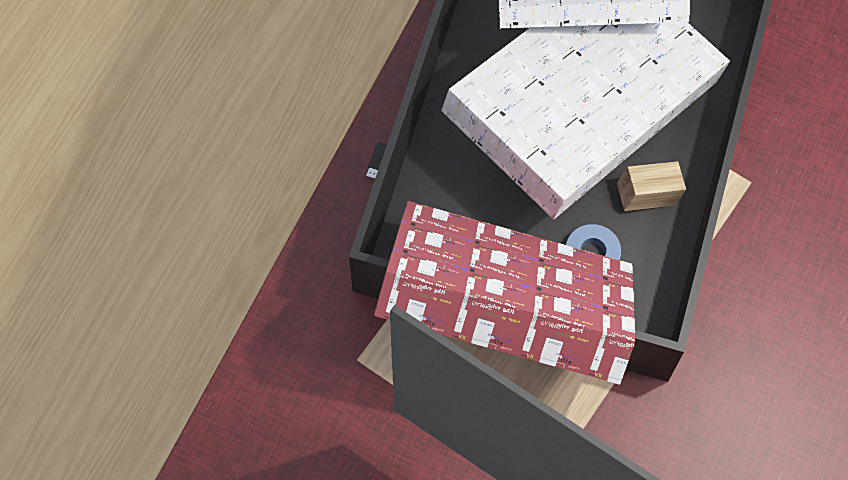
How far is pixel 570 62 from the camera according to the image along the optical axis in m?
1.91

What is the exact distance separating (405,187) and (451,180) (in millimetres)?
59

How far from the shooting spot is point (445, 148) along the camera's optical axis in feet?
6.57

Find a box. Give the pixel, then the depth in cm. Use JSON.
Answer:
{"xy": [512, 292], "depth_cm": 174.6}

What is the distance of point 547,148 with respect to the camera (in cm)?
185.0

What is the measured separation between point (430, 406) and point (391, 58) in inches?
22.51

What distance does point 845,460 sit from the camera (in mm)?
1858

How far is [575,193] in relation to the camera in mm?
1845

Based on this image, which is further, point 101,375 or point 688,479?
point 101,375

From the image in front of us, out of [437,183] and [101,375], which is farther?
[101,375]

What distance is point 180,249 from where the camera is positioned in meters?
2.78

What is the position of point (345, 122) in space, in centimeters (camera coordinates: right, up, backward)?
(-14.4, 21.5, -287.0)

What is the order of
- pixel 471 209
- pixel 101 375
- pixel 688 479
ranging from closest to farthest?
pixel 688 479
pixel 471 209
pixel 101 375

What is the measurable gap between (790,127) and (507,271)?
0.47 metres

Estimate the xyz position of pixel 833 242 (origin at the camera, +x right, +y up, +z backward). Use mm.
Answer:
(512, -3, -1960)

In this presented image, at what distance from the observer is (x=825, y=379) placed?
189.4 cm

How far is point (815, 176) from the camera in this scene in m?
1.99

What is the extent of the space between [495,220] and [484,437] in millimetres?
409
